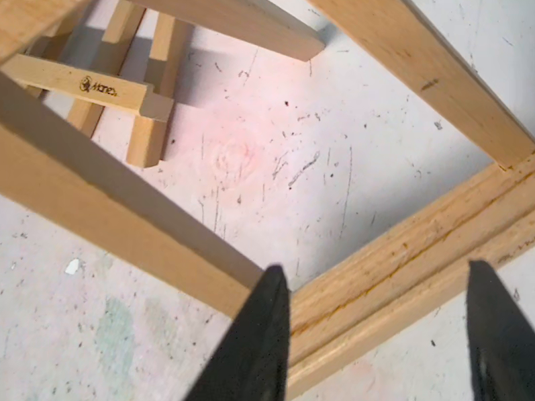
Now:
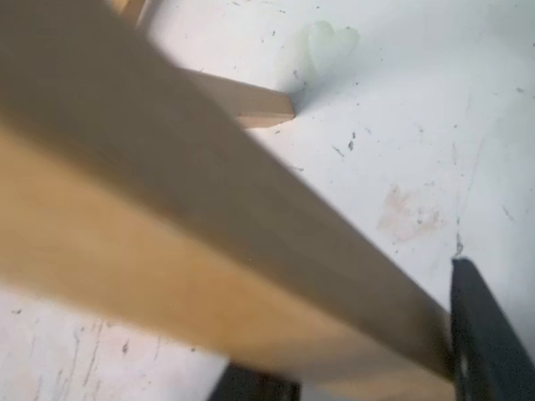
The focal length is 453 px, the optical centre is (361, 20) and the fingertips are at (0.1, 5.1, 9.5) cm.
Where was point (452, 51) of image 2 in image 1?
out of view
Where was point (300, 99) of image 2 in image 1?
[327, 36]
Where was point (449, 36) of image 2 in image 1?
out of view
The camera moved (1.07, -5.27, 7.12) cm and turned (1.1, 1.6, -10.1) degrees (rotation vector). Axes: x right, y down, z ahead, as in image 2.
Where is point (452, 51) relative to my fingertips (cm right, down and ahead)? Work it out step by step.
In image 1: out of view, so can't triangulate
Estimated depth ~ 26.0 cm
Right of the camera ~ 5.2 cm
Down from the camera ~ 1.6 cm
Offset = (right, down, depth) - fingertips = (5.2, 1.6, 26.0) - (0.1, 5.1, 9.5) = (5.1, -3.5, 16.5) cm
Between the fingers? no
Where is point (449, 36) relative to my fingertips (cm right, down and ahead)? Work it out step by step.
In image 1: out of view, so can't triangulate
Estimated depth ~ 26.5 cm
Right of the camera = (x - centre x) * depth / focal length = (449 - 361) * 26.5 / 453 = 5.1 cm
Down from the camera = (y - centre y) * depth / focal length = (36 - 20) * 26.5 / 453 = 0.9 cm
Offset = (right, down, depth) - fingertips = (5.1, 0.9, 26.5) - (0.1, 5.1, 9.5) = (5.0, -4.2, 17.0) cm
Between the fingers? no
